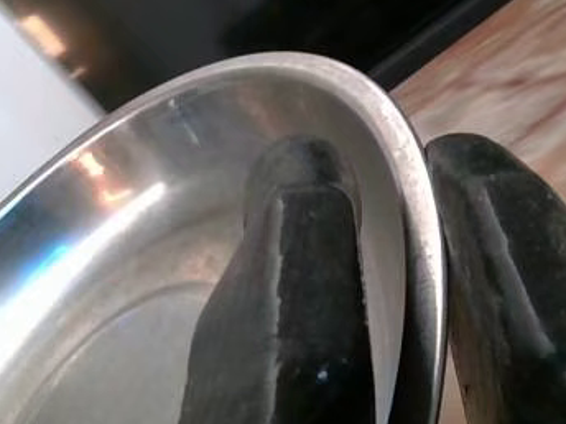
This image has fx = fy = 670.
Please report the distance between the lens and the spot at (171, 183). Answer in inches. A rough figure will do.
Approximately 8 inches
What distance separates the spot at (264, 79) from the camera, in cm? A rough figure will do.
Approximately 16 centimeters
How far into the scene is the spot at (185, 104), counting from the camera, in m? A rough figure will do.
Approximately 0.19 meters
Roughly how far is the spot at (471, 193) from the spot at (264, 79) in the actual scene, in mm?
Approximately 92 millimeters
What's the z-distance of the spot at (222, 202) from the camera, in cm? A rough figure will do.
Approximately 19 centimeters
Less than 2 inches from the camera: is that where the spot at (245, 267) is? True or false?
False
